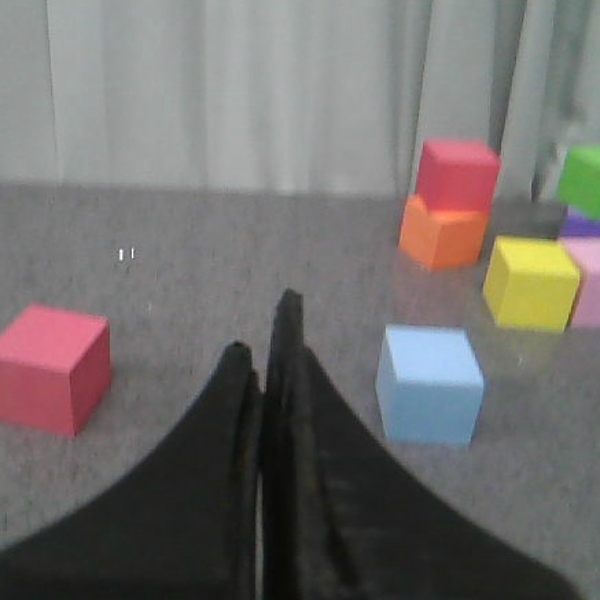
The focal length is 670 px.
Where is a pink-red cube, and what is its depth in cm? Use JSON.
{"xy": [47, 363], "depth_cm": 44.0}
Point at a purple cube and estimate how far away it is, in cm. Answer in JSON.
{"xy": [578, 225], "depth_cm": 70.0}
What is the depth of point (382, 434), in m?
0.483
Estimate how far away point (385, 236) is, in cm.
76.4
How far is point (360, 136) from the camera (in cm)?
83.1
